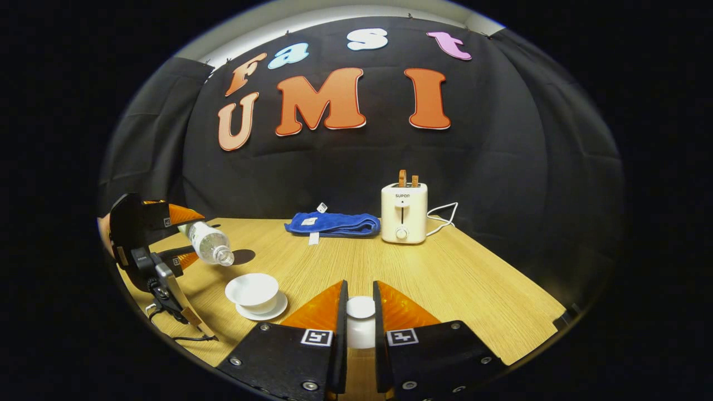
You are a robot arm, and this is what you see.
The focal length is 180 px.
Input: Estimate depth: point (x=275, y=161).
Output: 69.0 centimeters.
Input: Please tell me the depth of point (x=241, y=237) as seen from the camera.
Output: 53.5 centimeters.
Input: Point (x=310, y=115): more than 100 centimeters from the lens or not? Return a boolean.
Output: False
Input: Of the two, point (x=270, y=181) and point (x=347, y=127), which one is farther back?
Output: Point (x=270, y=181).
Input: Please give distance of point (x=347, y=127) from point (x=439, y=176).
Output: 39.3 centimeters.
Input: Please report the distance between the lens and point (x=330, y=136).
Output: 62.2 centimeters.
